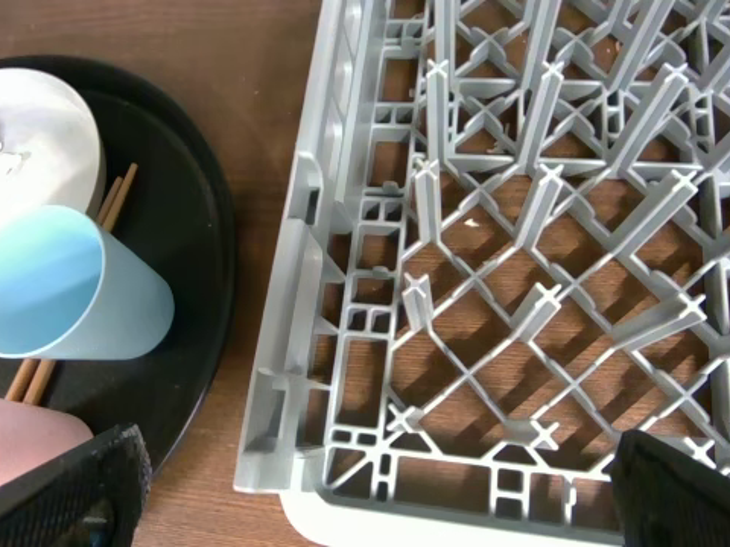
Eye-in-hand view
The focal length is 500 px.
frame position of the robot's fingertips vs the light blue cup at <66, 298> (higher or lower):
lower
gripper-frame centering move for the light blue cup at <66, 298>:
0.18 m left, 0.06 m down
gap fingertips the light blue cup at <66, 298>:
0.26 m
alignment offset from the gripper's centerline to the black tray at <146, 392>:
0.14 m left, 0.12 m down
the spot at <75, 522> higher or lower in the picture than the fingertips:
lower
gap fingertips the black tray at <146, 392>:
0.25 m
